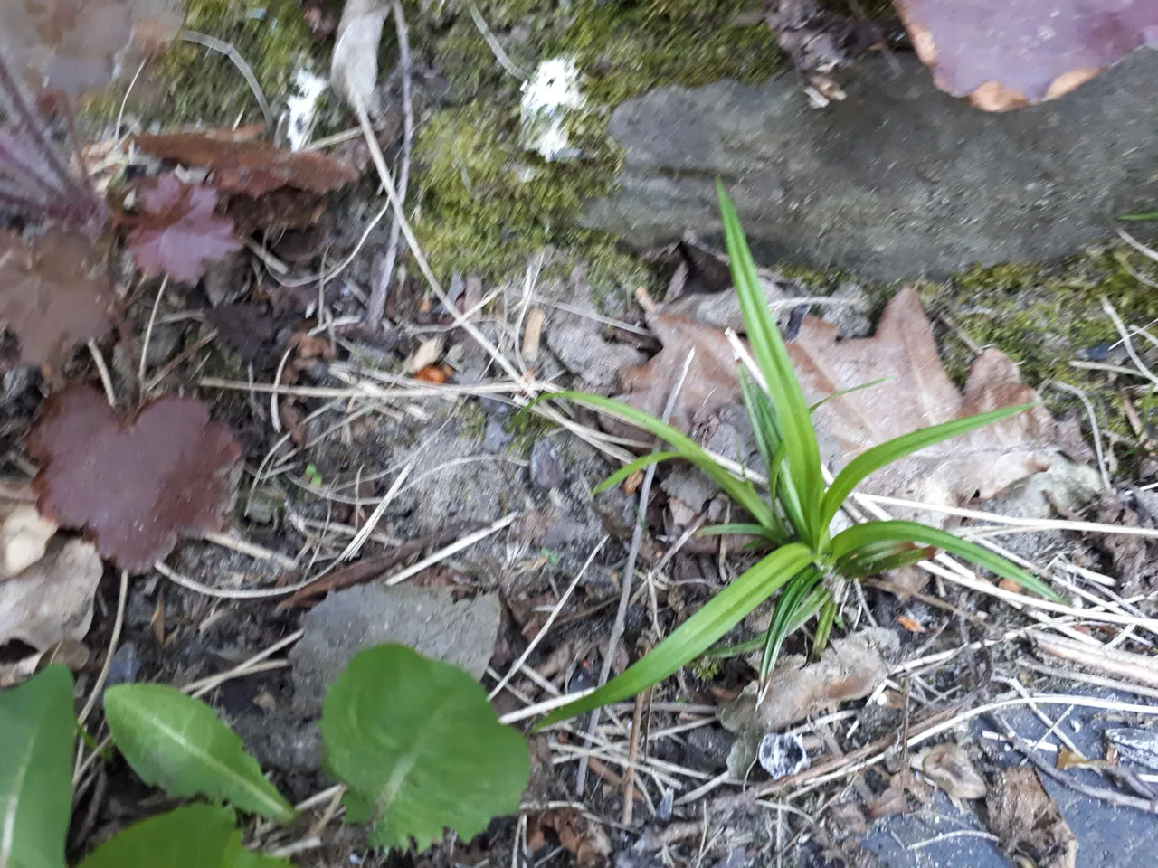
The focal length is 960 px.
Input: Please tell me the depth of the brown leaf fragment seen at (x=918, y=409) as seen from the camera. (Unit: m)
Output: Roughly 0.320 metres.
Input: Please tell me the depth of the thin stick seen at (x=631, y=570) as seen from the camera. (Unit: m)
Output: Roughly 0.302 metres.
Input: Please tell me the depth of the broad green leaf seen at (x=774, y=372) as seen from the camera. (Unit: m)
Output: Roughly 0.292 metres.
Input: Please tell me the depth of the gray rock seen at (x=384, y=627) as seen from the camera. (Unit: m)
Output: Roughly 0.290 metres.
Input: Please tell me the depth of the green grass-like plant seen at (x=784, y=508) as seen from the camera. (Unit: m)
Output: Roughly 0.297 metres.
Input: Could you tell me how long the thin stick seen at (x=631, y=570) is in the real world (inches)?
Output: I'd put the thin stick seen at (x=631, y=570) at 5.7 inches.
